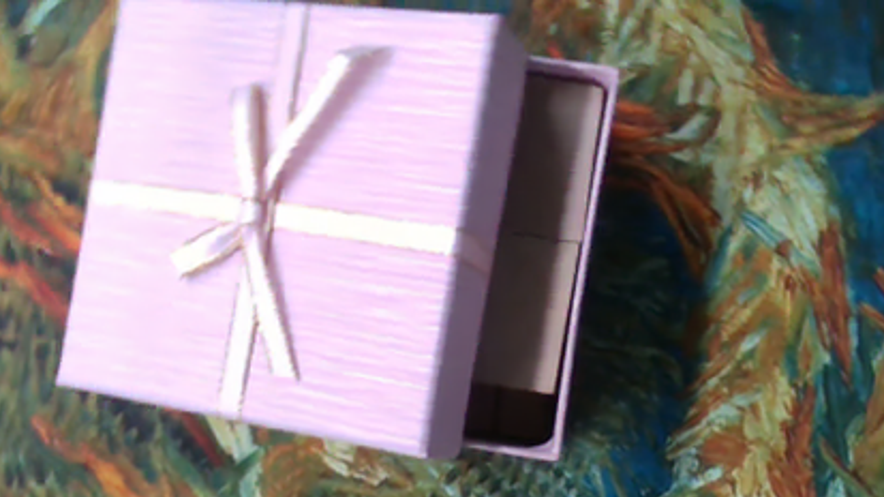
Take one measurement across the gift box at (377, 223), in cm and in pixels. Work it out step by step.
Actual span ≈ 18.5 cm
Opposite edges: (94, 180), (584, 256)
Apparent span = √((584 − 94)² + (256 − 180)²) = 496 px
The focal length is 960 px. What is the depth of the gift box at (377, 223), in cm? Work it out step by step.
Distance from the camera = focal length × actual span / apparent span = 960 × 18.5 / 496 = 35.8 cm
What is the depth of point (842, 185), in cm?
42.9
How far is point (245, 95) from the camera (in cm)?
34.5
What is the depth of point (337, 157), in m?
0.34
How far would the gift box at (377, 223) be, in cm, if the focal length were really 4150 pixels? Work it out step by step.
Distance from the camera = focal length × actual span / apparent span = 4150 × 18.5 / 496 = 154.8 cm
